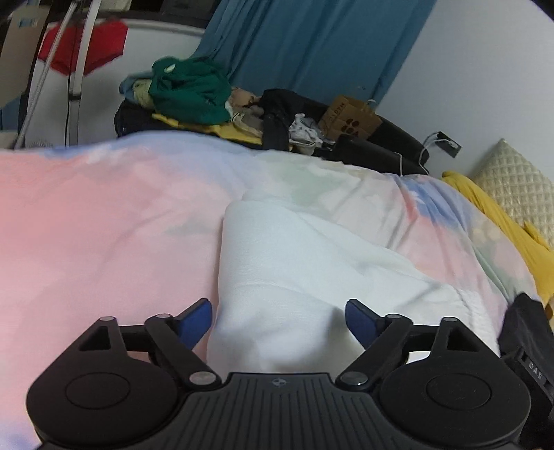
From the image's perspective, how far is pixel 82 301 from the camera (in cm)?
17.8

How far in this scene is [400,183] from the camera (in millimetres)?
715

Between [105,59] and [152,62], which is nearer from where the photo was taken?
[105,59]

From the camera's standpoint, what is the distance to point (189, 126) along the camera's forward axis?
919 mm

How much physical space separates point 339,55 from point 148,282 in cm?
169.4

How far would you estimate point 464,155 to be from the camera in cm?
119.0

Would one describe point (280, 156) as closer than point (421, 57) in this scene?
Yes

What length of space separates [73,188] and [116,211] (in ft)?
0.27

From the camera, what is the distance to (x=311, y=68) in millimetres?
1322

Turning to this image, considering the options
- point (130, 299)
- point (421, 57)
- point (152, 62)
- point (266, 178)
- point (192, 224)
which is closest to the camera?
point (130, 299)

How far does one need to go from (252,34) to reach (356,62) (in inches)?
28.14

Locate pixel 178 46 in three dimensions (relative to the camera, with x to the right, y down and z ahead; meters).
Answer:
(-0.557, -1.065, 1.028)

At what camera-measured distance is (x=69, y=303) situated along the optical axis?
0.557ft

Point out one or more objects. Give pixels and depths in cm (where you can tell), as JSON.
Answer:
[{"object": "white garment", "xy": [294, 263]}, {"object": "pastel bedspread", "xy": [104, 225], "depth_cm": 23.7}]

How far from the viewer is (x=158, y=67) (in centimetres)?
87.3

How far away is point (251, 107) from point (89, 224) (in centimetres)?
113.3

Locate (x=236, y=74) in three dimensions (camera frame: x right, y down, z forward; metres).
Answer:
(-0.247, -0.945, 1.225)

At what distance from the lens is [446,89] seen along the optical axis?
3.895 ft
